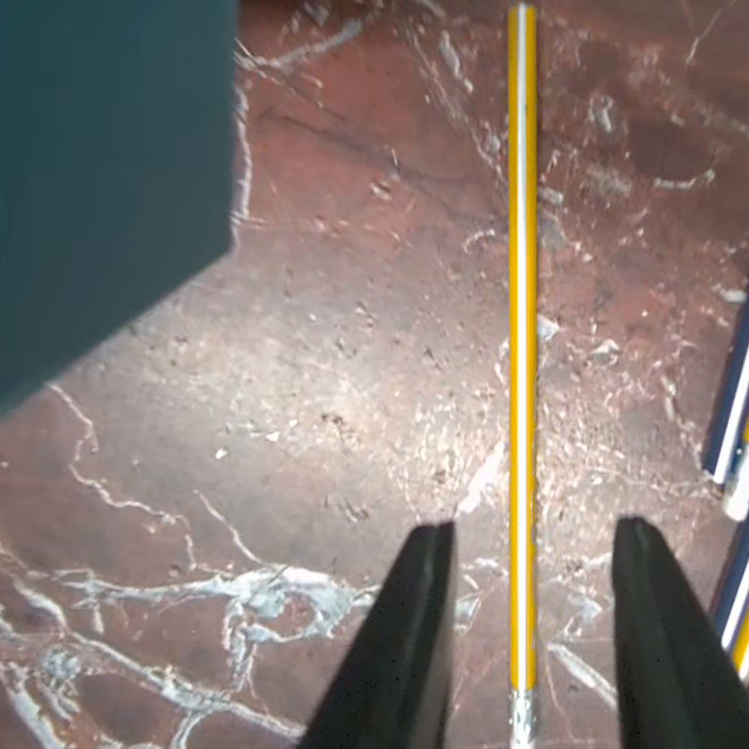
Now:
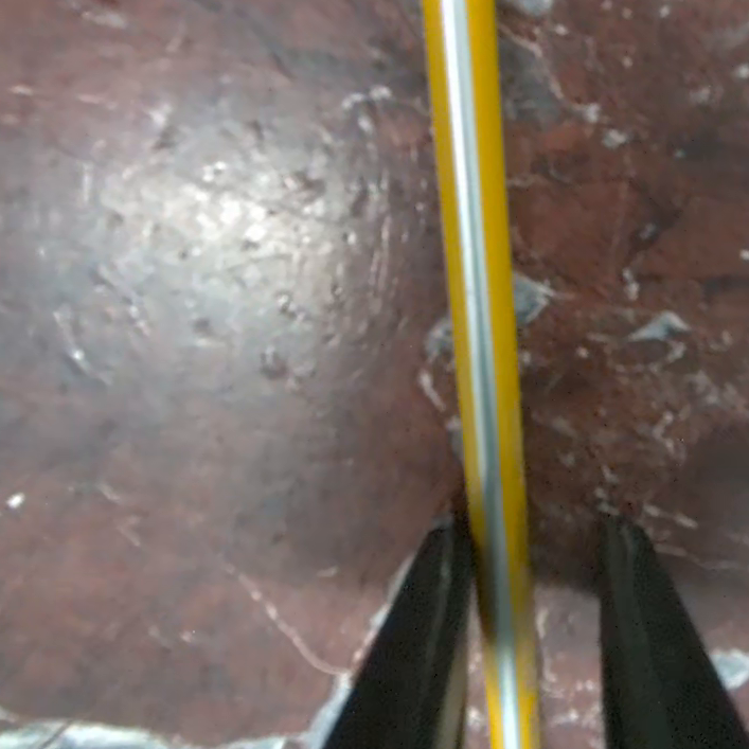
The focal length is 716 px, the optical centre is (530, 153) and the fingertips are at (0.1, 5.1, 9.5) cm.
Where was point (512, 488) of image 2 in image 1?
[534, 424]
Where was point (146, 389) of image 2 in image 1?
[367, 364]
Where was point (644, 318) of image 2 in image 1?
[599, 342]
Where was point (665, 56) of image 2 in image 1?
[608, 224]
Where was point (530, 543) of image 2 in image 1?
[539, 461]
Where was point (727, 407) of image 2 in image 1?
[637, 391]
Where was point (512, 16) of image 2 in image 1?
[546, 204]
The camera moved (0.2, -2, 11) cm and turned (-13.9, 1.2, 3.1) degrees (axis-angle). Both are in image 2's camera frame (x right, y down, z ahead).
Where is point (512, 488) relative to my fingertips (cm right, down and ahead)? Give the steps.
Same point in image 1: (534, 424)
Lens distortion: small
With the camera's turn undone = (534, 424) rotated by (13.9, -1.2, -3.1) degrees = (528, 239)
Shift in y = 239 - 488 = -249 px
Pixels from centre = 239 - 153 = 86 px
Depth = (focal length * move down - pixels from centre * move ahead) / shift = (716 * (-2) - 86 * 11) / (-249) = (-1432 - 946) / (-249) = -2378 / (-249) = 9.6 cm
Right of the camera: about -0.2 cm
Down from the camera: about 4.2 cm
Offset = (right, down, depth) - fingertips = (-0.2, 4.2, 9.6) - (0.1, 5.1, 9.5) = (-0.3, -0.9, 0.1) cm
Would the fingertips close on that exact spot? yes
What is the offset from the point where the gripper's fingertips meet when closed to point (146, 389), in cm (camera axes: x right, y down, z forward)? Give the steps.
Same point in image 1: (367, 364)
Lens distortion: small
With the camera's turn undone = (367, 364) rotated by (13.9, -1.2, -3.1) degrees = (365, 194)
Shift in x = 365 - 146 = 219 px
Pixels from centre = 365 - 530 = -165 px
Depth = (focal length * move right - pixels from centre * move ahead) / shift = (716 * 0.2 - (-165) * 11) / 219 = (143.2 - (-1815)) / 219 = 1958.2 / 219 = 8.9 cm
Right of the camera = (x - centre x) * depth / focal length = (146 - 530) * 8.9 / 716 = -4.8 cm
Down from the camera = (y - centre y) * depth / focal length = (389 - 153) * 8.9 / 716 = 2.9 cm
Offset = (right, down, depth) - fingertips = (-4.8, 2.9, 8.9) - (0.1, 5.1, 9.5) = (-4.9, -2.2, -0.6) cm
Would the fingertips close on that exact spot? no
